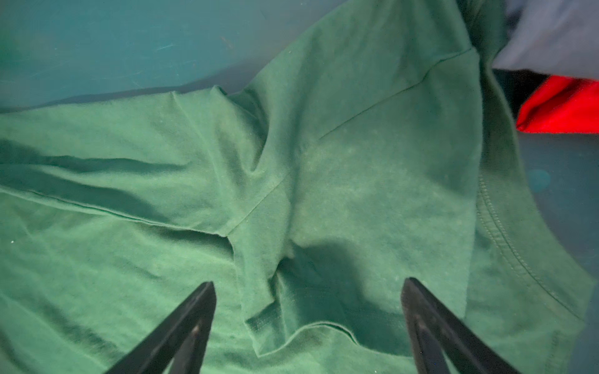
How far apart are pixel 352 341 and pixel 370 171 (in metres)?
0.137

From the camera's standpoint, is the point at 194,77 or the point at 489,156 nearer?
the point at 489,156

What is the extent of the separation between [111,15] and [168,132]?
112 millimetres

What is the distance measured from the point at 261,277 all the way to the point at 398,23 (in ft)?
0.681

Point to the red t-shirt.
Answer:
(563, 106)

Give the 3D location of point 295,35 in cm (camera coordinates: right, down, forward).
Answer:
(-0.4, -10.0, 16.1)

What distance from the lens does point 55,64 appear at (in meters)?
0.206

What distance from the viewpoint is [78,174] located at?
21.0 centimetres

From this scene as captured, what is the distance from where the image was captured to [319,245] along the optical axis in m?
0.173

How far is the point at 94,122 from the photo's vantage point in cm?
20.2

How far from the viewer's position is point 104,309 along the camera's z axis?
230 mm

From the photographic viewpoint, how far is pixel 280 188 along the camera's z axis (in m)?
0.163

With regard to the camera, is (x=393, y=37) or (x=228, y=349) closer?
(x=393, y=37)

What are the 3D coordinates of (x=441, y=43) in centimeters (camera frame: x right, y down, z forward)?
(9.2, -8.0, 13.7)

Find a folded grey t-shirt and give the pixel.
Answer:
[551,31]

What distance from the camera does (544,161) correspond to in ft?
0.469

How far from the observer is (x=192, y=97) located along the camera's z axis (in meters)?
0.172

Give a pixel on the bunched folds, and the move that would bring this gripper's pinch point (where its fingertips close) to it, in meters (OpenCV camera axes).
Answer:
(292,194), offset (-0.005, -0.037, 0.070)

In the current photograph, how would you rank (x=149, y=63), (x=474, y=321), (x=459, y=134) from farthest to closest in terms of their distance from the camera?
(x=149, y=63) → (x=474, y=321) → (x=459, y=134)

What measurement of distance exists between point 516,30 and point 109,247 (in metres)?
0.347
